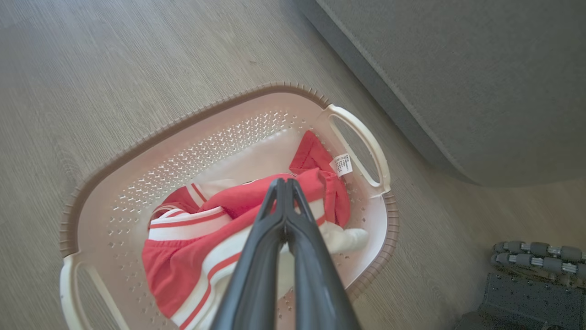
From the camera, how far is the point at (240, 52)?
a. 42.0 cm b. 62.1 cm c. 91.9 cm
a
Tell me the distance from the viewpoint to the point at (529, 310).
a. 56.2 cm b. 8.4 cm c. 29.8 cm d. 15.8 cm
c
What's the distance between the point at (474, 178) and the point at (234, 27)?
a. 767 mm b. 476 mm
b
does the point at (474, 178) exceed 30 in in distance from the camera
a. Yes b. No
b
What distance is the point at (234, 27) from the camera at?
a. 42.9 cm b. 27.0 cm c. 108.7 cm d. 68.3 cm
a
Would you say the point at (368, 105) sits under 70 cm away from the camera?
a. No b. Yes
b
